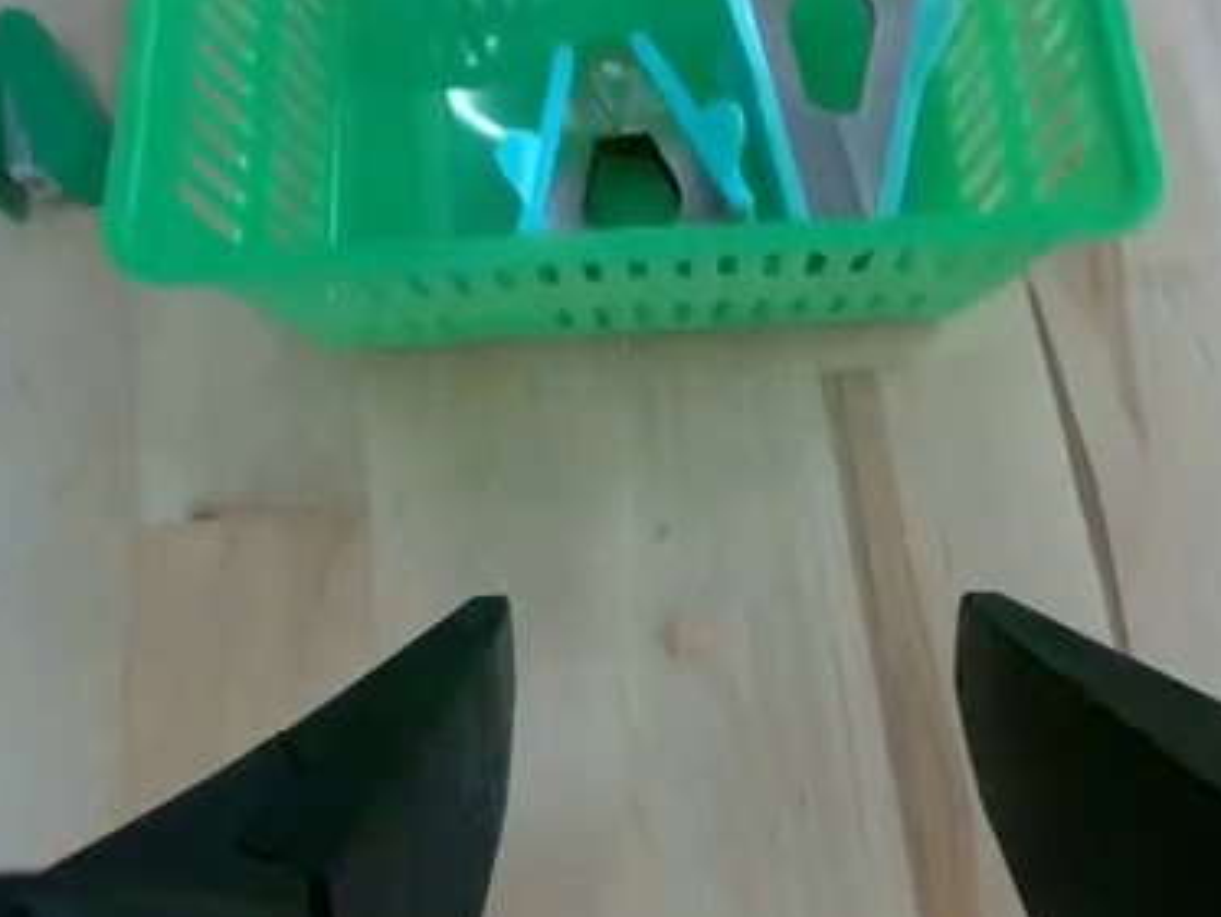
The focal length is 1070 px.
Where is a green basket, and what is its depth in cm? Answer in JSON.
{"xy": [355, 14], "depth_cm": 22.5}
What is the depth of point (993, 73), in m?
0.191
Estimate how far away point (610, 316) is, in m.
0.190
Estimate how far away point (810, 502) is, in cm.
19.7
